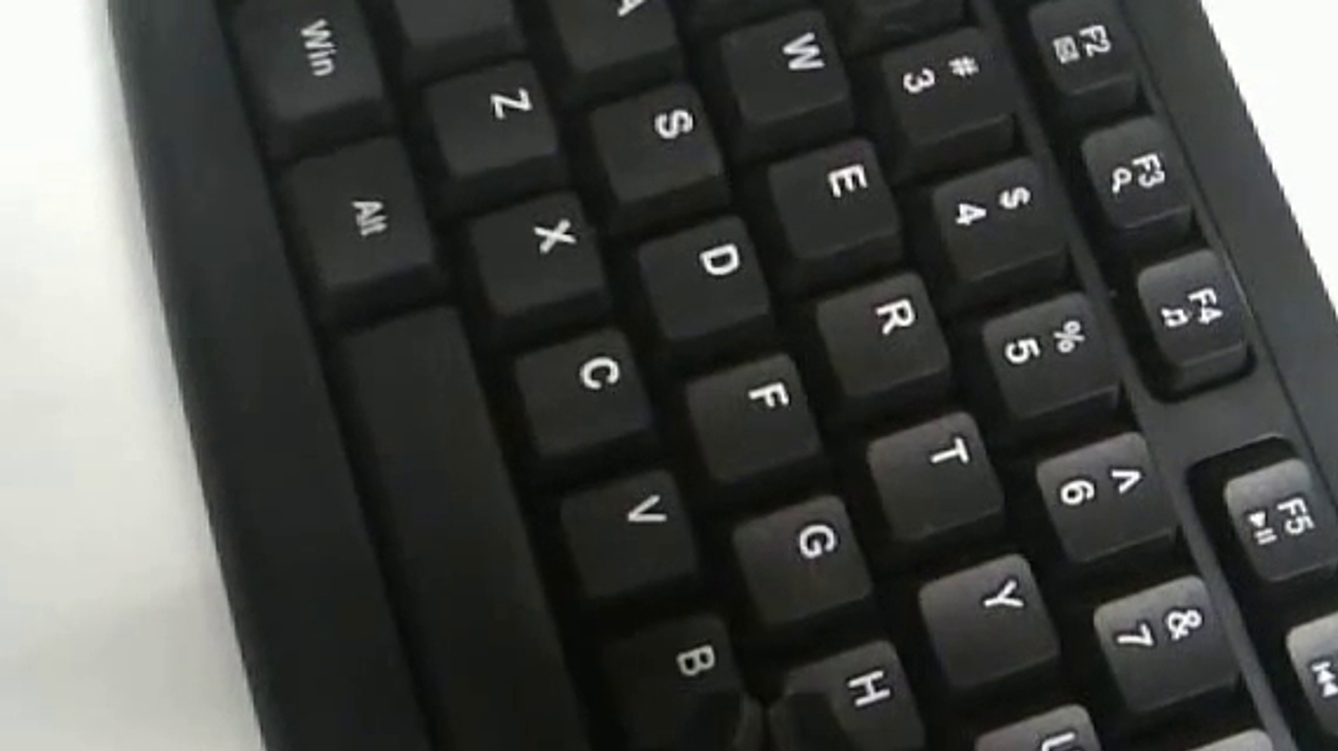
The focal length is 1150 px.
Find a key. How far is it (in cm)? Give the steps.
Pixel: (357, 221)
Edge pixels: (336, 154), (386, 310)
Size in the image = √((386 − 336)² + (310 − 154)²) = 164 px
True size ≈ 2.1 cm
Depth = focal length × true size ÷ size in the image = 1150 × 2.1 ÷ 164 = 14.7 cm
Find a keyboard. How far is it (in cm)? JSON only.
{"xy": [653, 357], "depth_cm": 14.6}
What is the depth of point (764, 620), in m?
0.139
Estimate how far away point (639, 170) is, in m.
0.148
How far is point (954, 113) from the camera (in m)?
0.150
